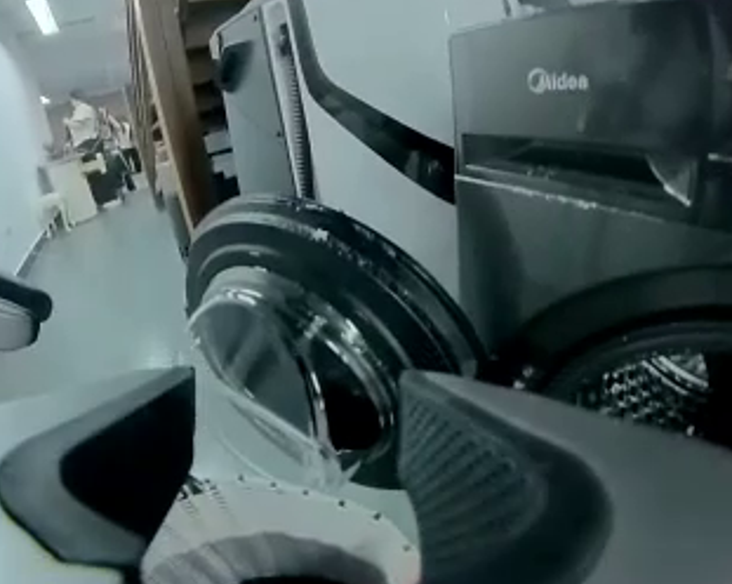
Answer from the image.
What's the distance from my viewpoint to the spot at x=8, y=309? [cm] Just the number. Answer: 13.8
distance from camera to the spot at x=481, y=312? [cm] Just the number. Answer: 38.3
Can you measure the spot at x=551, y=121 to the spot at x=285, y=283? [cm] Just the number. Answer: 29.0
